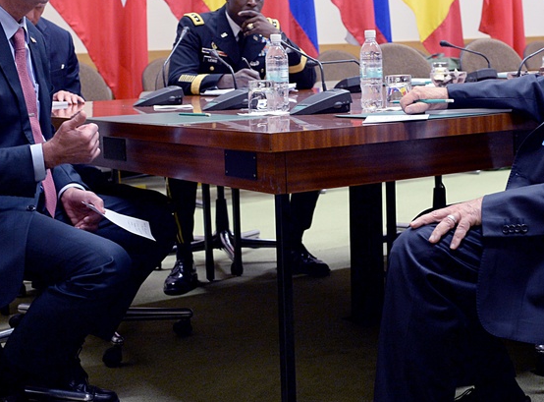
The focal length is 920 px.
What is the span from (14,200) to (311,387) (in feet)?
2.90

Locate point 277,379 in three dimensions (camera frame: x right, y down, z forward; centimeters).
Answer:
(1, 47, 242)

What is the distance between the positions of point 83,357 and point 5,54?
1.02 metres

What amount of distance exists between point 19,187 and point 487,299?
3.29ft

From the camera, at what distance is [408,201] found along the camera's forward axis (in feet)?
17.7

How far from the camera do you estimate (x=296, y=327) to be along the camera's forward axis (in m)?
2.87

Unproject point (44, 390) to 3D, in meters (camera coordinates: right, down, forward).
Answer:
(-0.53, 0.45, 2.18)

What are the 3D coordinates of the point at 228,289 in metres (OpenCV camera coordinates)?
(-0.16, 0.33, 3.48)

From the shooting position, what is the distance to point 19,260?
6.41 feet

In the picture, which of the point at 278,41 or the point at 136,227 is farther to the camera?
the point at 278,41

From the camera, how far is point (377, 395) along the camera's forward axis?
1.67 metres

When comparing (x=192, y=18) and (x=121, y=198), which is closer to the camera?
(x=121, y=198)

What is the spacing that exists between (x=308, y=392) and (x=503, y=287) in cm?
86

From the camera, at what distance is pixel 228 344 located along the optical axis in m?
2.76

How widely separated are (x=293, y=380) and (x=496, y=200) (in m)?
0.58

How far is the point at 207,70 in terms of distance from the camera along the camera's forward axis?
3.82m

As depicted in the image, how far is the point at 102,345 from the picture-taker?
2833 mm

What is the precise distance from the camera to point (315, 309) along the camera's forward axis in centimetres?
314

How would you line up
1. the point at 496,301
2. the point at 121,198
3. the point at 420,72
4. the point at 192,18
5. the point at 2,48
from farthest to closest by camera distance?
1. the point at 420,72
2. the point at 192,18
3. the point at 121,198
4. the point at 2,48
5. the point at 496,301

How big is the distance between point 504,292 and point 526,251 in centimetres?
8

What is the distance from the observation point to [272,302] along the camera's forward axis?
328cm

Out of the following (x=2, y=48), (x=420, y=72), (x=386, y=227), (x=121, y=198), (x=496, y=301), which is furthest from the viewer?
(x=420, y=72)

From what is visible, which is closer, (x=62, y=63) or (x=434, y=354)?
(x=434, y=354)
